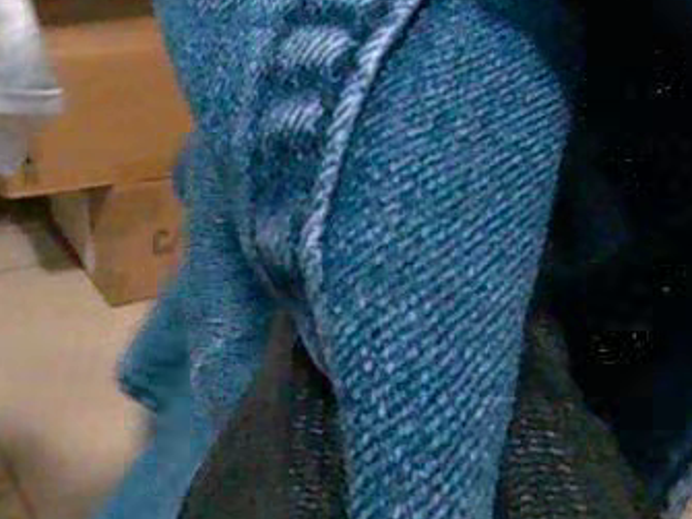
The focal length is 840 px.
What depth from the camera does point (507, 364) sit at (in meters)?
0.062

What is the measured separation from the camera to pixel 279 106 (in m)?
0.067

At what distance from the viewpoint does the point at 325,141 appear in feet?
0.209

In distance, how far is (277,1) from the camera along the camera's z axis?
0.072 meters

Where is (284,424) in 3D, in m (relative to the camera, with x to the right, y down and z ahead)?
(-0.005, 0.013, 0.066)

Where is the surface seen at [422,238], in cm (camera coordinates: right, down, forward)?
(0.6, -0.2, 6.1)

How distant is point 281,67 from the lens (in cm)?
6.9

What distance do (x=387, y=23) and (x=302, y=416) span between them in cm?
3.2

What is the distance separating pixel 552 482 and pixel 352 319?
1.9cm

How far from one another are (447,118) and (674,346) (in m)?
0.042

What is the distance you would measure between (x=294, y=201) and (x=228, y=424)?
0.80 inches

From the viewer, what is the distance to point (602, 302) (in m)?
0.092

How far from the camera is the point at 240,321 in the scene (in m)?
0.115

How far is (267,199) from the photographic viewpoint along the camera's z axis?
69mm

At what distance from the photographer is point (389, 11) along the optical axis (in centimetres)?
6.7

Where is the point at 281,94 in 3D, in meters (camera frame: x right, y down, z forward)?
(-0.005, -0.014, 0.068)

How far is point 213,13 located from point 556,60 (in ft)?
0.108
